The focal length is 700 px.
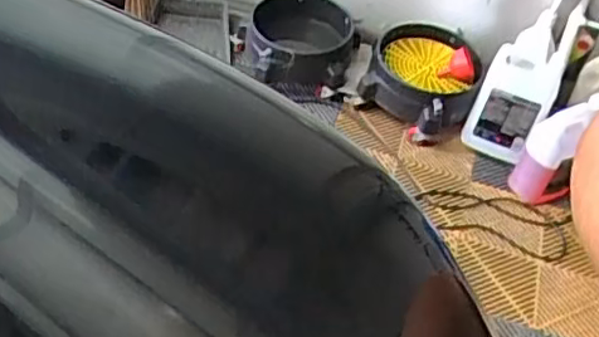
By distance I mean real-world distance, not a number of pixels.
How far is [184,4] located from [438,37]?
2.781 feet

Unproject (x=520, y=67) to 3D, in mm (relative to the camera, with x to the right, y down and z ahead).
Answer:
(533, -249, 1764)

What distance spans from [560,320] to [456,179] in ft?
1.352

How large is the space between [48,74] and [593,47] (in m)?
1.390

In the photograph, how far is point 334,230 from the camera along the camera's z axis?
854mm

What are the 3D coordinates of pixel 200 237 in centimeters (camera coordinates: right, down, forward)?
(-11.8, 8.1, 82.9)

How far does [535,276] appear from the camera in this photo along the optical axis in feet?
5.643

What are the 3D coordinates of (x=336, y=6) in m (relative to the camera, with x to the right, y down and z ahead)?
(0.105, -0.461, 1.995)

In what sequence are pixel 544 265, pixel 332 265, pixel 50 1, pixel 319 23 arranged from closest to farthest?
pixel 50 1
pixel 332 265
pixel 544 265
pixel 319 23

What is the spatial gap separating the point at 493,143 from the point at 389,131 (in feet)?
0.844

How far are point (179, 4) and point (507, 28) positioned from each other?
100.9 centimetres

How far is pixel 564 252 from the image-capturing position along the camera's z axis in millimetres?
1742

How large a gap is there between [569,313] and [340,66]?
0.826 m

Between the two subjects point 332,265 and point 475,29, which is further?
point 475,29

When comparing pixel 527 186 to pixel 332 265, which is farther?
pixel 527 186

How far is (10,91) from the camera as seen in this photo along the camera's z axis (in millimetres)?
815

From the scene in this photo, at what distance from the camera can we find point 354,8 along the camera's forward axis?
193.8 centimetres

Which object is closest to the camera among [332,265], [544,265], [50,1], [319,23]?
[50,1]

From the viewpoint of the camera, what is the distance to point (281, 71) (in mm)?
1945

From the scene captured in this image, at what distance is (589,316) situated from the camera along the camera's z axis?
167.1 cm

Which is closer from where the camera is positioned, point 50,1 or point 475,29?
point 50,1

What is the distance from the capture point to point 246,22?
2118mm

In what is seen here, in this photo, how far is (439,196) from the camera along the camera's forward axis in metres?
1.831
